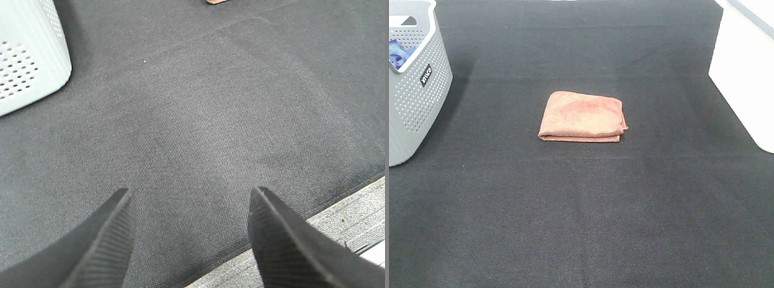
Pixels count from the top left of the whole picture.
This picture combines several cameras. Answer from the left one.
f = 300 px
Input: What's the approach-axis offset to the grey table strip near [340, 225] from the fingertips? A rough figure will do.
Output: Around 6 in.
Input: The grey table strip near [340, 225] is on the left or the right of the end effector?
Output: Right.
